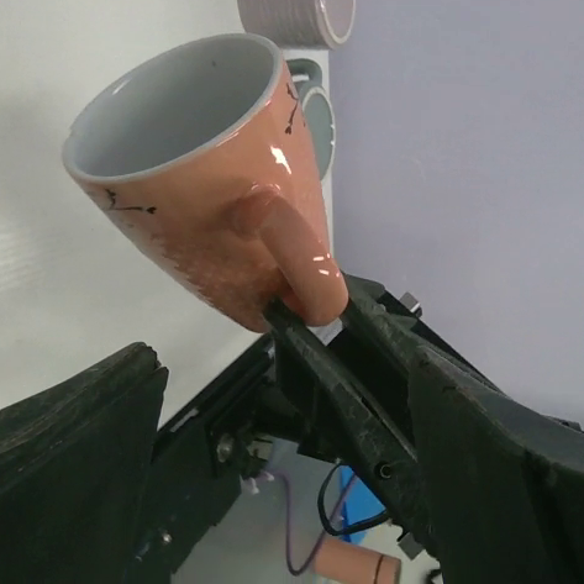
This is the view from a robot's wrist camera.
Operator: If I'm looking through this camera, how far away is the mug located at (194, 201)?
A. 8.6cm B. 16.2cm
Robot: B
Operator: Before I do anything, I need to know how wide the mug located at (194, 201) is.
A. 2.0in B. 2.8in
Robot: B
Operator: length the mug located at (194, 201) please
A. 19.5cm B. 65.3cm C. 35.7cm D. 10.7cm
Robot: D
